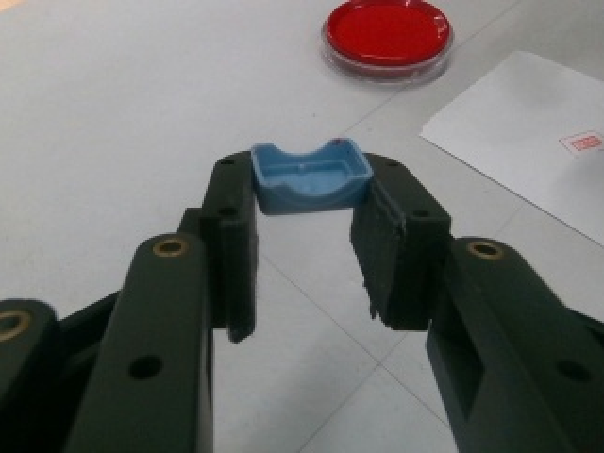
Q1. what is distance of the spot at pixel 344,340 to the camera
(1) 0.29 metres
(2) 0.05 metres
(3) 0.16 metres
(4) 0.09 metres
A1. 3

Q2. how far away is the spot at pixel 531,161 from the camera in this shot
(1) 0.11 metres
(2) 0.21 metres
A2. 2

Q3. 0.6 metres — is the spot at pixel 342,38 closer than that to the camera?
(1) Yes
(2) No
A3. 1

